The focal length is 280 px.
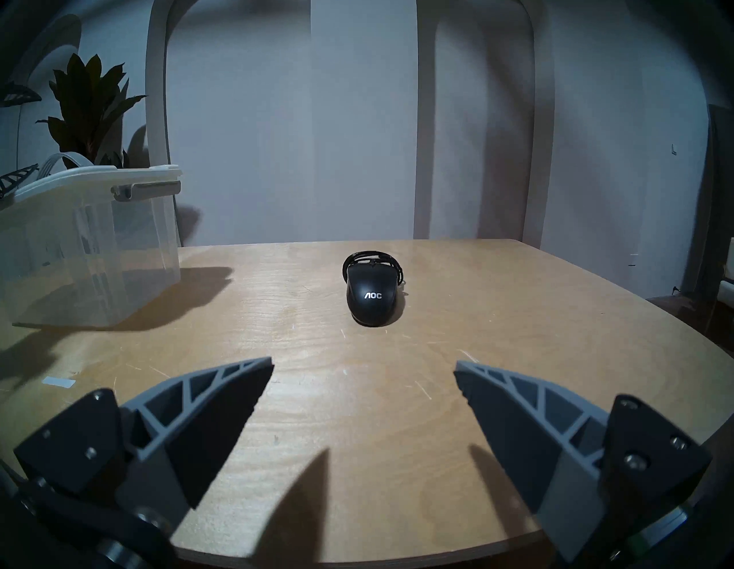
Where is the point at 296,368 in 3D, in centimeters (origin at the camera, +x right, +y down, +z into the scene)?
(-5.3, 6.9, 21.9)

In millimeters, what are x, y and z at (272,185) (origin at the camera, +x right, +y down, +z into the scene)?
(-488, -519, 1470)

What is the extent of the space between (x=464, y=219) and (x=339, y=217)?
781mm

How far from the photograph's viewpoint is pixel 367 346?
0.25 metres

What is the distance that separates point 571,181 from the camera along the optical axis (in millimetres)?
1456

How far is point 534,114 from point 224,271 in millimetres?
1903

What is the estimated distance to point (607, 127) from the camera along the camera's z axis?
1368 millimetres

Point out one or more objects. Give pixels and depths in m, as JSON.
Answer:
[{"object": "glossy black mouse", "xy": [370, 300], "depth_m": 0.275}]

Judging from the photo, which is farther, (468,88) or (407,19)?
(468,88)

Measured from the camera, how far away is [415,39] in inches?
45.15

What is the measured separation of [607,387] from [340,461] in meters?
0.20

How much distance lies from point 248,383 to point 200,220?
1.68 meters

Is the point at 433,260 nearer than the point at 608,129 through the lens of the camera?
Yes

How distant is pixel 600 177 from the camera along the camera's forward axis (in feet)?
4.82

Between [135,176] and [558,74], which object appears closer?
[135,176]

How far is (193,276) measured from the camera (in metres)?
0.43

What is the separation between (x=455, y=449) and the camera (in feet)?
0.48

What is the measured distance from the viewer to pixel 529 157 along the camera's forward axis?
1.58 m
